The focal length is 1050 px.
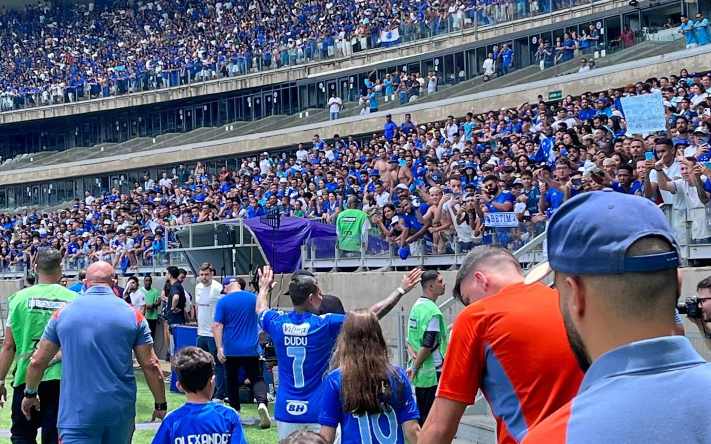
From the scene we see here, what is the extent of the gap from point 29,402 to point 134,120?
47.3 m

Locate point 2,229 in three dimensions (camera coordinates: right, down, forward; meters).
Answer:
(-14.83, 0.33, 43.75)

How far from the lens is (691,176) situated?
11.4 m

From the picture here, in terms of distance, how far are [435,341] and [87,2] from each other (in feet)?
199

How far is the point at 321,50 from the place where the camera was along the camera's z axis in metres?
44.7

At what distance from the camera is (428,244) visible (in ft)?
59.9

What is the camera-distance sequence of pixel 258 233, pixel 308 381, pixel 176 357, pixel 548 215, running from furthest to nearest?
pixel 258 233, pixel 548 215, pixel 308 381, pixel 176 357

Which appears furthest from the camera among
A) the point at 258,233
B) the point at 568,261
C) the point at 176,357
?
the point at 258,233

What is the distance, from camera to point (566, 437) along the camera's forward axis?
185cm

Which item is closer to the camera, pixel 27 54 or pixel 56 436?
pixel 56 436

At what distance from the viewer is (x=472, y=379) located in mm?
3973

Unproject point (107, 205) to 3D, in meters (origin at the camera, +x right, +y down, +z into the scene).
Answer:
(-9.94, -0.67, 41.95)

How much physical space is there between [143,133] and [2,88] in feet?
38.6

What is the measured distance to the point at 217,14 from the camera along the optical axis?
181 feet

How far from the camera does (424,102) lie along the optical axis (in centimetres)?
3728

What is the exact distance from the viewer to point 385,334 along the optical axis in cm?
1756

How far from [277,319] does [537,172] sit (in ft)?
29.9

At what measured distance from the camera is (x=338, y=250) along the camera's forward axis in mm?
21523

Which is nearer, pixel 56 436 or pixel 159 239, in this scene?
pixel 56 436

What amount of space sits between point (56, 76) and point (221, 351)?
49.3 metres

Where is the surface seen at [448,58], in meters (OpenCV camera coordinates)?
(3.38, -5.95, 38.28)

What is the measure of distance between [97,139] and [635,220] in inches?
2178
